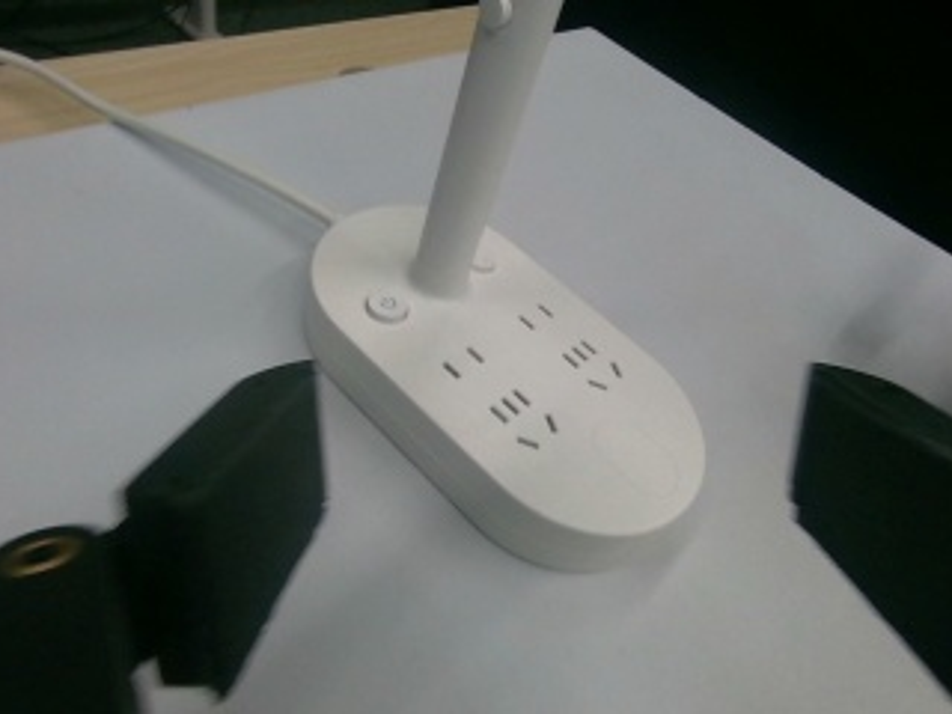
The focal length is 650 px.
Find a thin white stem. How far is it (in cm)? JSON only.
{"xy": [480, 135], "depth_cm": 20.5}
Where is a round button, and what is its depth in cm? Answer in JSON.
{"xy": [385, 307], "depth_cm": 24.1}
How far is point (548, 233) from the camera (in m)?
0.362
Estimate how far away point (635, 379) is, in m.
0.259
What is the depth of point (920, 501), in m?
0.072
